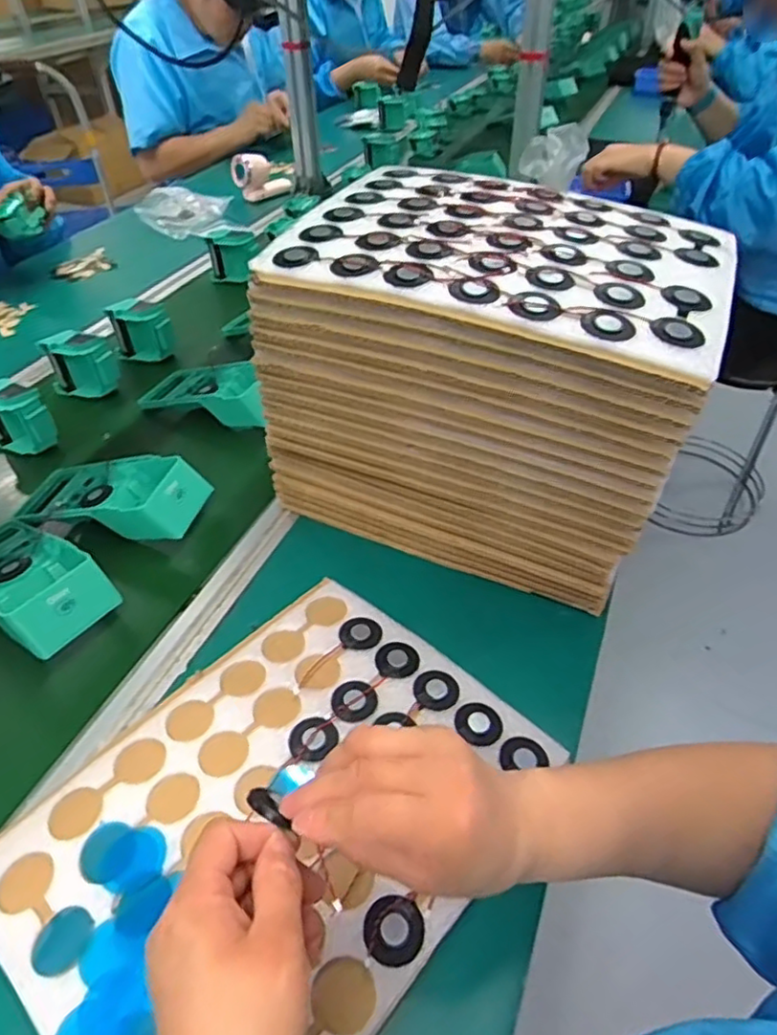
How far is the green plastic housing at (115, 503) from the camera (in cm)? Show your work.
Endpoints: (29, 496), (210, 496)
Actual size ≈ 17.8 cm
Size in the image = 210 − 29 = 181 px
Focal length ≈ 630 px
Depth = focal length × actual size ÷ size in the image = 630 × 17.8 ÷ 181 = 62.0 cm
